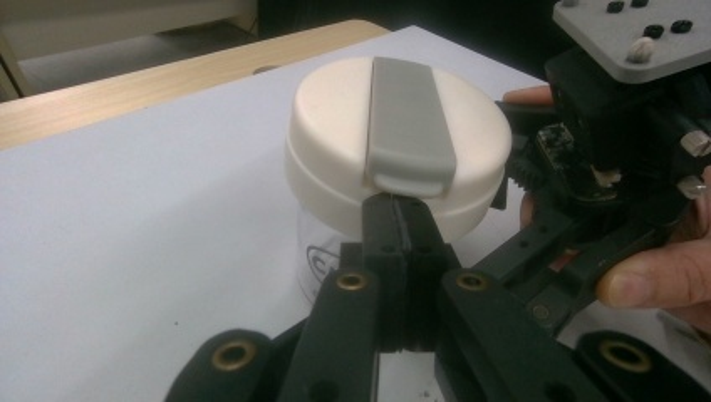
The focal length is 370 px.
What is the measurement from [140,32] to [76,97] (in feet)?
4.107

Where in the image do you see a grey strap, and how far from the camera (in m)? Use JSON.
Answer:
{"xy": [409, 118], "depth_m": 0.103}

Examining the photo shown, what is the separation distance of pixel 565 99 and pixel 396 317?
0.102 metres

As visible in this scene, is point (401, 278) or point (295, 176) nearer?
point (401, 278)

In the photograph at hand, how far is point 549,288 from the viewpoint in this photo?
0.115m

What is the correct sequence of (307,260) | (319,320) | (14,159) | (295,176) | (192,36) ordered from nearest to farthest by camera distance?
(319,320) < (295,176) < (307,260) < (14,159) < (192,36)

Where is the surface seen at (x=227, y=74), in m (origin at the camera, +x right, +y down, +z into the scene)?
(-0.143, -0.141, 0.403)

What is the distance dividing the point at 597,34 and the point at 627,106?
0.024 m

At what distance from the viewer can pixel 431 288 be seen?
0.079 m

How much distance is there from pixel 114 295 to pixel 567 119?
22.3 centimetres

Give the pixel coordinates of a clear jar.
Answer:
(322, 255)

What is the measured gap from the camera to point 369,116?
11.5cm

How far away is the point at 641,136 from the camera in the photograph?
11.1 cm

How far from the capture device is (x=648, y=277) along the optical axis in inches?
4.51

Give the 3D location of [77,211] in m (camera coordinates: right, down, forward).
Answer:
(-0.168, 0.006, 0.218)

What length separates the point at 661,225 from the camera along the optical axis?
0.115 metres

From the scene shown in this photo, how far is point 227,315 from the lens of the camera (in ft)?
0.611

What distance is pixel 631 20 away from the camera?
0.358ft

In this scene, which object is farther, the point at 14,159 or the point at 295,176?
the point at 14,159
